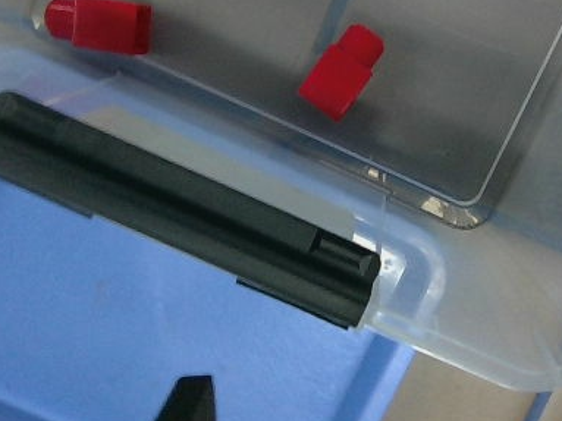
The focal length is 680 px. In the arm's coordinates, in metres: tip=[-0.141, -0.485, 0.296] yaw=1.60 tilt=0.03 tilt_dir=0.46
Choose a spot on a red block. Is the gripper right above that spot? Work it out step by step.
Red block: at (94, 24)
Going straight down, the gripper lands at: (387, 165)
Offset right in the picture ≈ -0.174 m
Offset up in the picture ≈ 0.094 m
Picture right, in the arm's axes = (cos(yaw), sin(yaw)) = (cos(1.60), sin(1.60)) = (-0.029, 1.000)
Picture up, in the arm's axes = (-sin(yaw), cos(yaw)) = (-1.000, -0.029)
Move = offset right × picture right + offset up × picture up = -0.174 × (-0.029, 1.000) + 0.094 × (-1.000, -0.029) = (-0.089, -0.177) m
Target = tip + move = (-0.141, -0.485) + (-0.089, -0.177) = (-0.230, -0.662) m
Distance to move = √((-0.089)² + (-0.177)²) = 0.198 m
Lined up (within 0.02 m)? 0.198 ≥ 0.02, so no
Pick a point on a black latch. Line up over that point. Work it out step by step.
Black latch: at (25, 143)
Going straight down, the gripper lands at: (387, 165)
Offset right in the picture ≈ -0.154 m
Offset up in the picture ≈ 0.041 m
Picture right, in the arm's axes = (cos(yaw), sin(yaw)) = (cos(1.60), sin(1.60)) = (-0.029, 1.000)
Picture up, in the arm's axes = (-sin(yaw), cos(yaw)) = (-1.000, -0.029)
Move = offset right × picture right + offset up × picture up = -0.154 × (-0.029, 1.000) + 0.041 × (-1.000, -0.029) = (-0.037, -0.155) m
Target = tip + move = (-0.141, -0.485) + (-0.037, -0.155) = (-0.178, -0.640) m
Distance to move = √((-0.037)² + (-0.155)²) = 0.159 m
Lined up before the move (within 0.02 m)? 0.159 ≥ 0.02, so no
